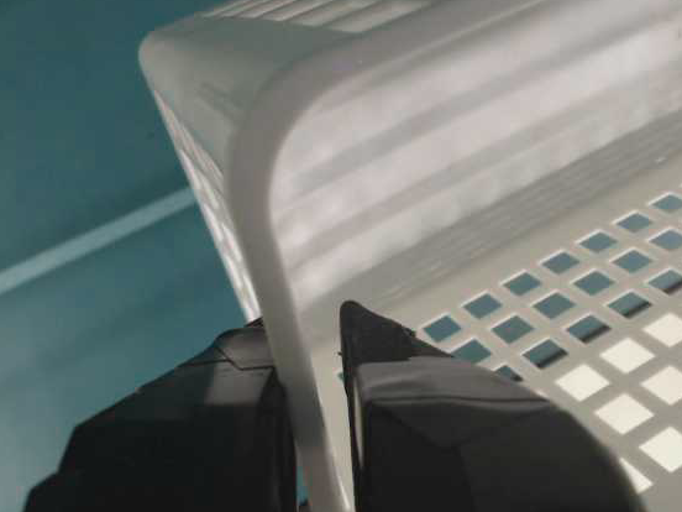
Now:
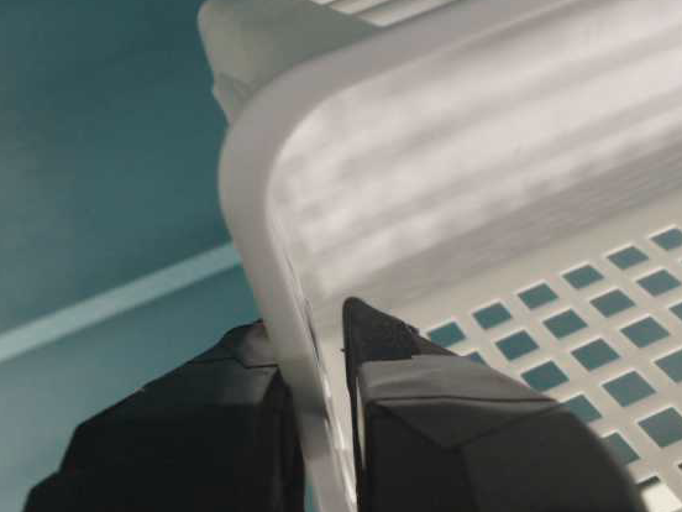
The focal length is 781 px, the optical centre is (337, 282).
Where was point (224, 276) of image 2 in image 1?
[89, 258]
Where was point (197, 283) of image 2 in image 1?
[68, 265]
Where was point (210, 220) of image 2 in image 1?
[75, 215]
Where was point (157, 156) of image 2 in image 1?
[30, 168]
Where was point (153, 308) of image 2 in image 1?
[35, 286]
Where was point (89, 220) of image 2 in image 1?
out of view
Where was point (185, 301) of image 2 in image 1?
[60, 279]
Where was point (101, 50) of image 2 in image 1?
out of view
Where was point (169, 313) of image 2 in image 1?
[48, 289]
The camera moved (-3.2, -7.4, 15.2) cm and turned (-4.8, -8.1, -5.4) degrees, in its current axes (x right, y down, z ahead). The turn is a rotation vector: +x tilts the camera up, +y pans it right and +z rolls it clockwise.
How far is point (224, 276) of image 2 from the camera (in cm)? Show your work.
Same point in image 1: (89, 258)
Lens distortion: small
With the camera's turn undone = (89, 258) rotated by (4.8, 8.1, 5.4) degrees = (211, 177)
Parallax in y = 177 - 276 = -99 px
Pixels from centre = 177 - 282 = -105 px
Depth = (focal length * move down - pixels from centre * move ahead) / parallax = (781 * (-7.4) - (-105) * 15.2) / (-99) = (-5779.4 - (-1596)) / (-99) = -4183.4 / (-99) = 42.3 cm
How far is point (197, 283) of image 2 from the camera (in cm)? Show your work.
Same point in image 1: (68, 265)
Lens distortion: small
With the camera's turn undone = (68, 265) rotated by (4.8, 8.1, 5.4) degrees = (191, 182)
Parallax in y = 182 - 283 = -101 px
Pixels from centre = 182 - 282 = -100 px
Depth = (focal length * move down - pixels from centre * move ahead) / parallax = (781 * (-7.4) - (-100) * 15.2) / (-101) = (-5779.4 - (-1520)) / (-101) = -4259.4 / (-101) = 42.2 cm
